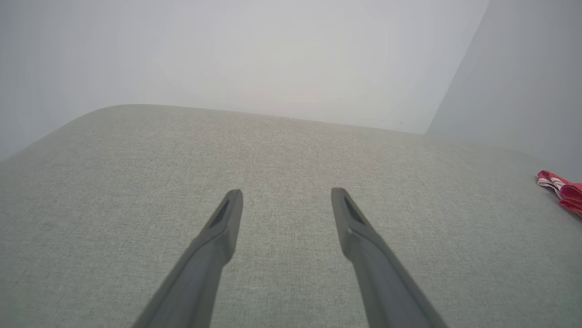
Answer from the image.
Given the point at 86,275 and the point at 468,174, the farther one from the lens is the point at 468,174.
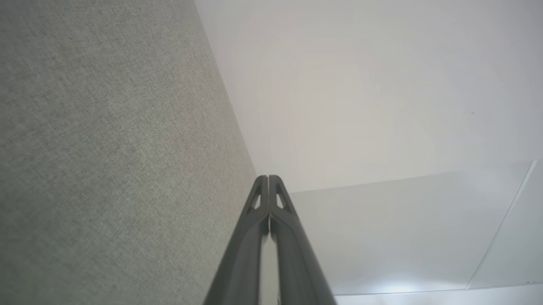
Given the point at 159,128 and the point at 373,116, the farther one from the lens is the point at 373,116.
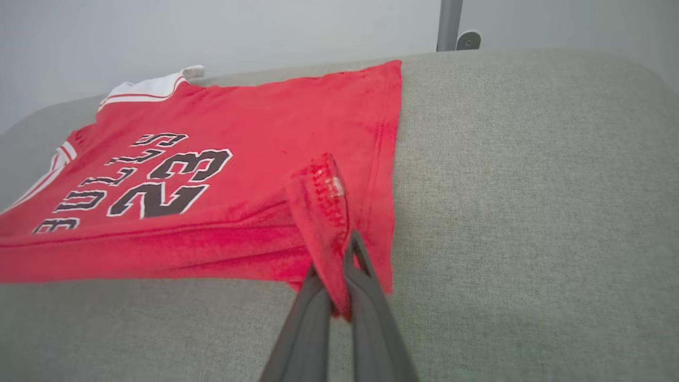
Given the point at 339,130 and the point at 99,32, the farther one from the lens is the point at 99,32.
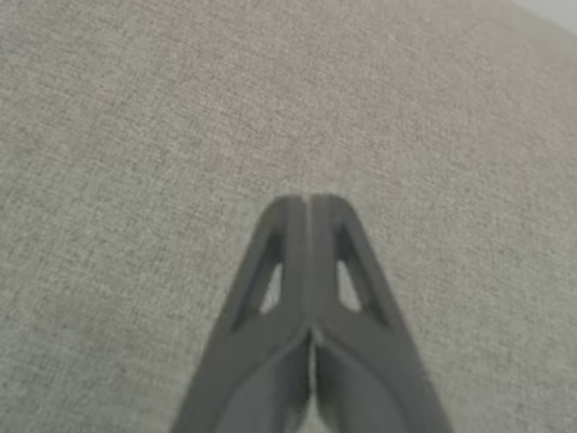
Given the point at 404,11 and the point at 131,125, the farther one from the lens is the point at 404,11.
